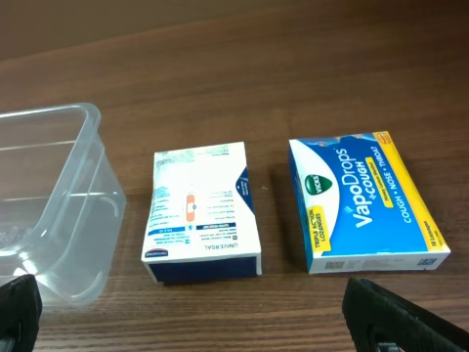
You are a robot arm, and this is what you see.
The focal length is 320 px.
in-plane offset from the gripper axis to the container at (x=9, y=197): 20.2cm left / 8.7cm down
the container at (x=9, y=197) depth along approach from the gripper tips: 21.8cm
